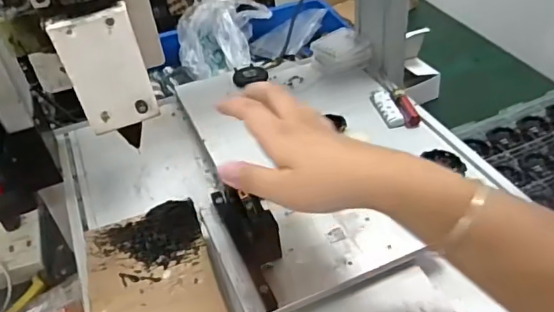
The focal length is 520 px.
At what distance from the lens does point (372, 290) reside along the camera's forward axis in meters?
0.44

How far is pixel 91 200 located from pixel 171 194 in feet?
0.29

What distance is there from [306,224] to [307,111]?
136 millimetres

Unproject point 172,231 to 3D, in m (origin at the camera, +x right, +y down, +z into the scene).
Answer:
(-0.106, 0.078, 0.536)

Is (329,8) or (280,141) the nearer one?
(280,141)

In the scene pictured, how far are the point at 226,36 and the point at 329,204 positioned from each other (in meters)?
0.70

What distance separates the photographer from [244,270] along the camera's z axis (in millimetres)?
451

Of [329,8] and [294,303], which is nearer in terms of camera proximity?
[294,303]

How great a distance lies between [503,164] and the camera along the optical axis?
0.74 m

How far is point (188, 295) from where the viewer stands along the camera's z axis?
478 millimetres

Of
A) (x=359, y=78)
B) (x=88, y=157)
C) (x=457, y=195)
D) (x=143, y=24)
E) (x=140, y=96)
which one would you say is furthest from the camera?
(x=359, y=78)

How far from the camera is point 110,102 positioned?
41.8cm

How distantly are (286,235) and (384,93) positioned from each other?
310mm

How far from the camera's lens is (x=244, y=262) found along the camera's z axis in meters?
0.45

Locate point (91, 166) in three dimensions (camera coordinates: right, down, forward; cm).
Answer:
(-22.7, 1.4, 65.9)

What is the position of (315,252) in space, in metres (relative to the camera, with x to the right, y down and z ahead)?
(0.035, 0.087, 0.463)

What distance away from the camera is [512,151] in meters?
0.76

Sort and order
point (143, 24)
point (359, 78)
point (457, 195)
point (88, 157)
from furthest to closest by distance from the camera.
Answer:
point (359, 78) → point (88, 157) → point (143, 24) → point (457, 195)

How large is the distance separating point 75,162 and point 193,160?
14.9 centimetres

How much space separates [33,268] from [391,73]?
0.56m

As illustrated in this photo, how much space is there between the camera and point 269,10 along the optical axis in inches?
43.26

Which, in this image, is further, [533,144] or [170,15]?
[170,15]

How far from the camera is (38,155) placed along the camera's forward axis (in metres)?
0.60
